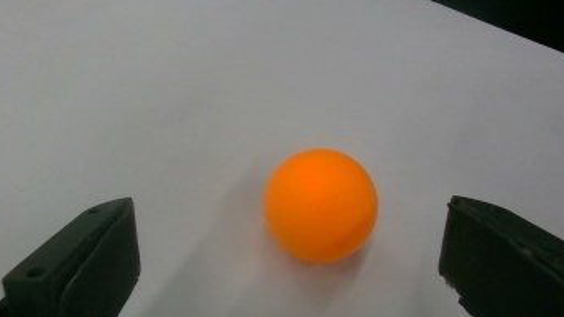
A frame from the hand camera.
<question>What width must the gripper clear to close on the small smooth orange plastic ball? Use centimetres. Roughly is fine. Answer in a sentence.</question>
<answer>The estimated width of the small smooth orange plastic ball is 4 cm.</answer>
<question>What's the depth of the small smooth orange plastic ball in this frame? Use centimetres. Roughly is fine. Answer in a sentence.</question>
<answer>The distance from the camera to the small smooth orange plastic ball comes out to 11 cm.</answer>
